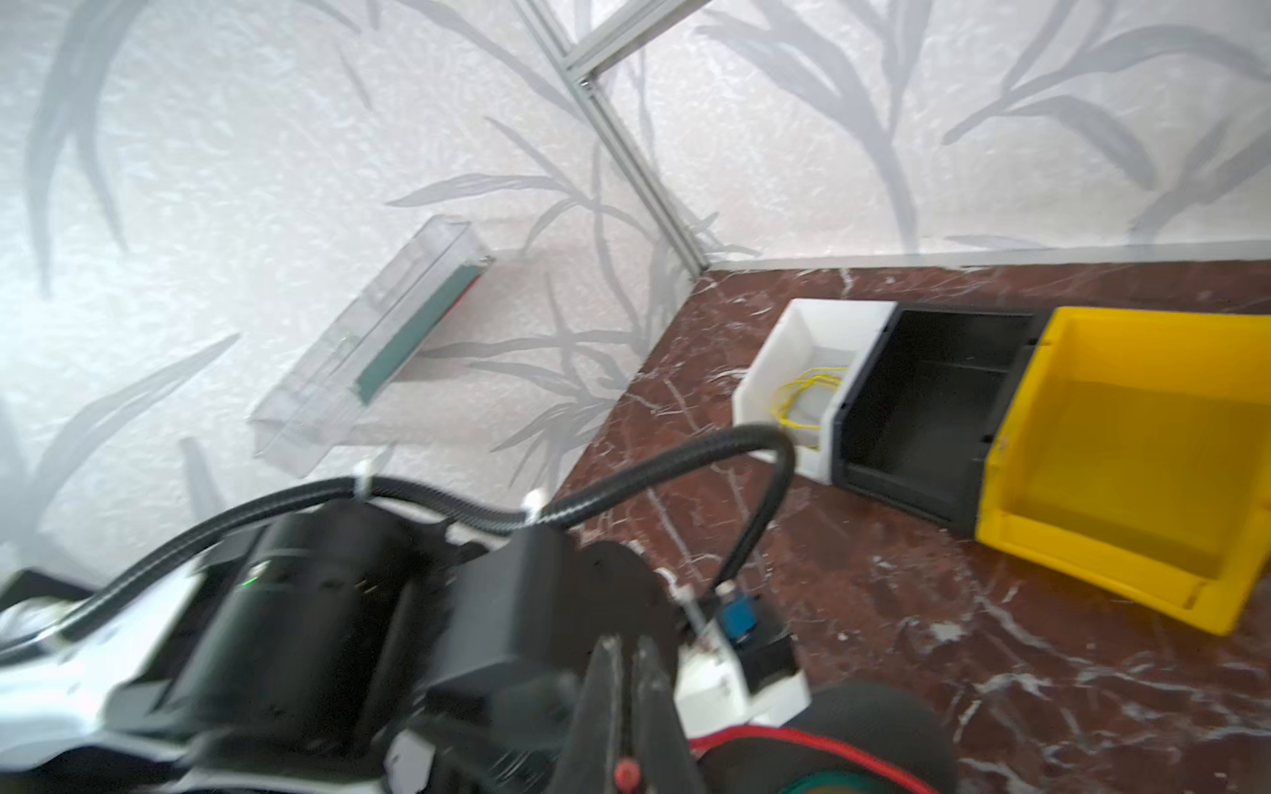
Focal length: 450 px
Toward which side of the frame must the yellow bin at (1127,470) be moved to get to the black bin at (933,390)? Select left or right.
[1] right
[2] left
[2] left
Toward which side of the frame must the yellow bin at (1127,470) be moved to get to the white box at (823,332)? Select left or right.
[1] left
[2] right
[1] left
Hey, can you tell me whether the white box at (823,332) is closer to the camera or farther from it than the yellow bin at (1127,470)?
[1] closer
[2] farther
[2] farther
